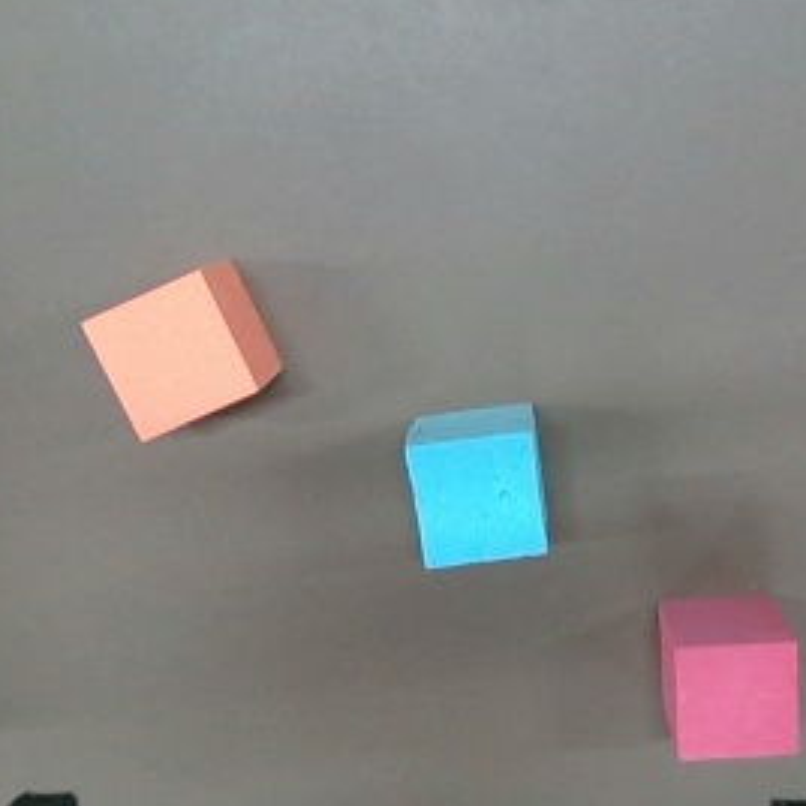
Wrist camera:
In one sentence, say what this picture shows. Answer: Three cube-shaped blocks, one light orange, one blue and one pink, sit on a plain grey surface.
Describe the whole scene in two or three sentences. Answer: A plain grey surface holds three blocks spread in a diagonal line from the left down to the lower right. The light orange block is on the left and turned at an angle, the blue one is near the middle, and the pink one is at the lower right. Small dark shapes peek in at the bottom corners.
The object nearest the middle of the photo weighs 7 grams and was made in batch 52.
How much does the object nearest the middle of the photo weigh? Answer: It weighs 7 grams.
What distance separates the red block at (726, 678) from the blue block at (476, 488) in centimetres? Answer: 15.1
the red block at (726, 678) how wide
Give it in centimetres. Answer: 6.5
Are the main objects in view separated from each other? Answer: Yes, they are apart.
